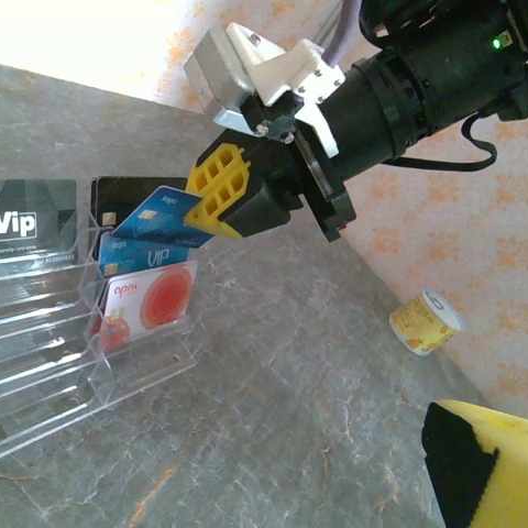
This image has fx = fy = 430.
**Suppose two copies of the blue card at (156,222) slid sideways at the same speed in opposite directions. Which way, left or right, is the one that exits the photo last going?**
Right

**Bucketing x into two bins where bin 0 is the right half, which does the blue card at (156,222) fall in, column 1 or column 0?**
Column 1

